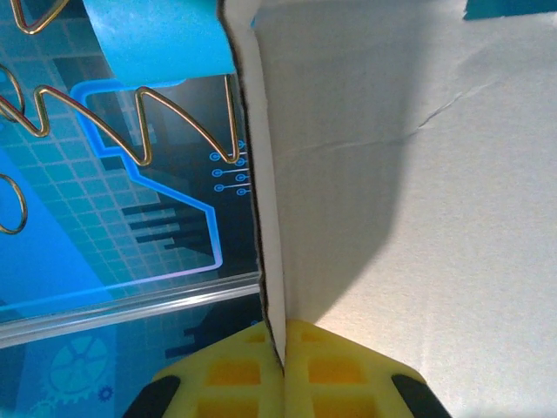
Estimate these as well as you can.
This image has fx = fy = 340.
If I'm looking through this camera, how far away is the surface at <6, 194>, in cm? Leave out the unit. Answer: 51
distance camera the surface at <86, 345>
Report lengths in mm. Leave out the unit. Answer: 769
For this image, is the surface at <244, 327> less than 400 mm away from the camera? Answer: no
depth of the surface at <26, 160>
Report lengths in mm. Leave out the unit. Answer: 471
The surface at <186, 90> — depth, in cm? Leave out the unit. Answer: 45
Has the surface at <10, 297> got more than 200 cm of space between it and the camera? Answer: no
